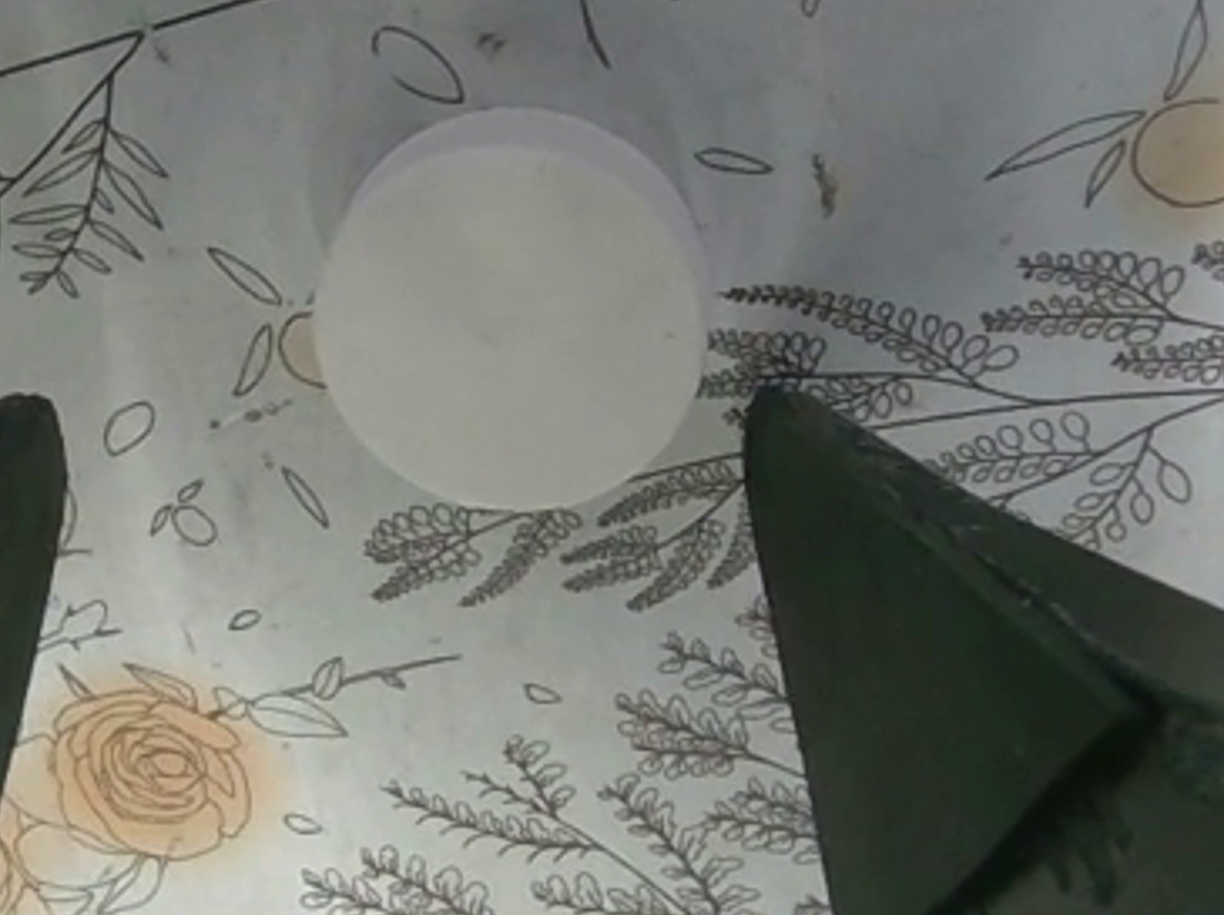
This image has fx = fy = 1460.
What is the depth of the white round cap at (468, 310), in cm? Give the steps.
Actual span: about 3.8 cm
Endpoints: (316, 310), (705, 310)
Span in pixels = 705 - 316 = 389 px
Depth = focal length * actual span / span in pixels = 1460 * 3.8 / 389 = 14.3 cm
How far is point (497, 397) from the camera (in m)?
0.15
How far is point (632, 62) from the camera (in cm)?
14.3
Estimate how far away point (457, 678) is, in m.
0.17
